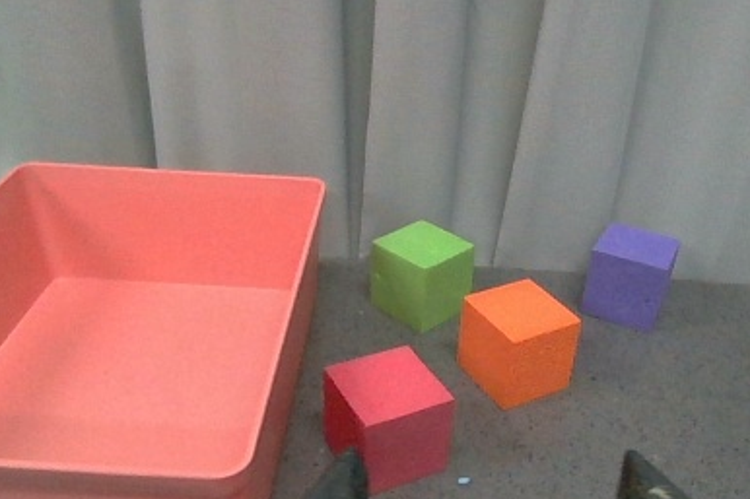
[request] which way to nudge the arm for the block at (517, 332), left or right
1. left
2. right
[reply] 2
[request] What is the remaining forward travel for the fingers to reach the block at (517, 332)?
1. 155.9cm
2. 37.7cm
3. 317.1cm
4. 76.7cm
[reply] 2
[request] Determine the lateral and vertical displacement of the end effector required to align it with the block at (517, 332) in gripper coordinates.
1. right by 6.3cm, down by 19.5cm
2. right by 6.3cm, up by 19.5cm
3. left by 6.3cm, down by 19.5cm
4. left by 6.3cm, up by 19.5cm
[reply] 1
